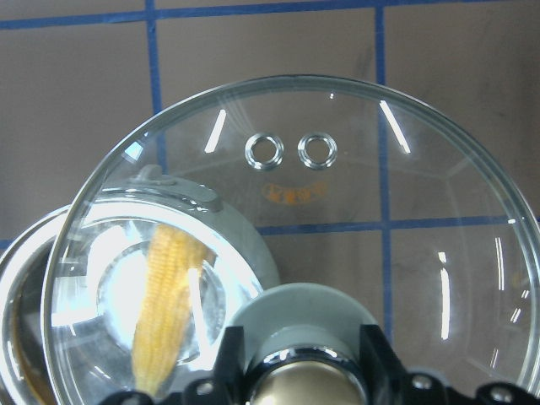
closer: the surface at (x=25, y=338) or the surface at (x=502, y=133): The surface at (x=25, y=338).
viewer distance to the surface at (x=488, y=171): 190 millimeters.
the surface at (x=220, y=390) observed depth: 109 millimeters.
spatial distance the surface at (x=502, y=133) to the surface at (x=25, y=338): 508 millimeters.
